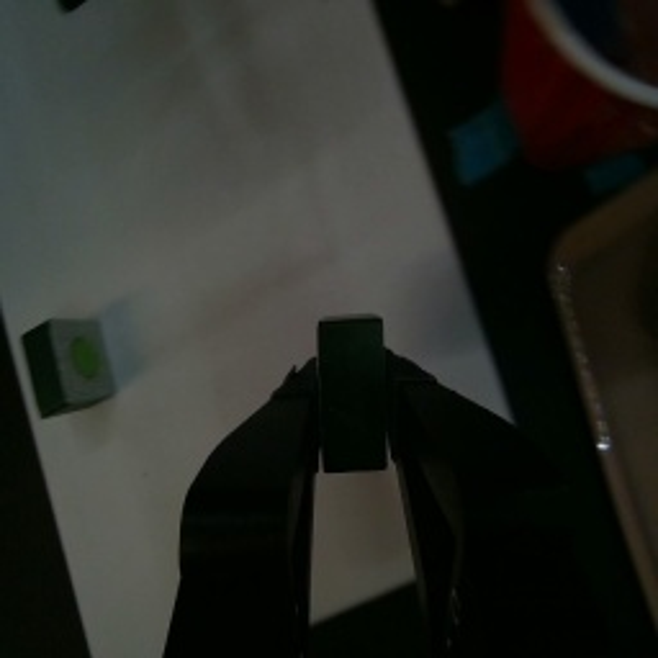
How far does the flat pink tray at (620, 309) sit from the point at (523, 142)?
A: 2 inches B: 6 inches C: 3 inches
C
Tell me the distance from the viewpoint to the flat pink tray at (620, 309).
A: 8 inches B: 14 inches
A
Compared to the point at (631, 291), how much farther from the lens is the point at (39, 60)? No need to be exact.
3 inches
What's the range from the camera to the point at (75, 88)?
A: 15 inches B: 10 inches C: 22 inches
B
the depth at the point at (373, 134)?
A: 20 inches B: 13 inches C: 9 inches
C
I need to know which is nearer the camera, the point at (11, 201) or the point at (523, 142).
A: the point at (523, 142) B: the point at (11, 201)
A
